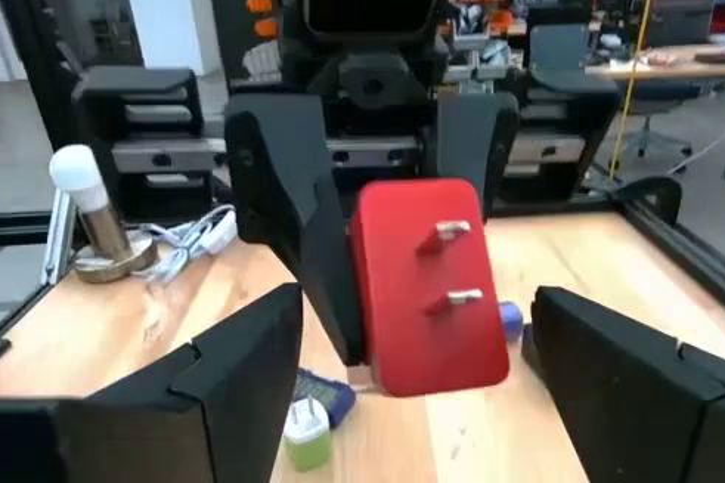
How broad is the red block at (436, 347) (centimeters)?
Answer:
about 2.8 cm
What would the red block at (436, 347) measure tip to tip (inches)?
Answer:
about 1.8 in
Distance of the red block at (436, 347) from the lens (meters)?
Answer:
about 0.099 m
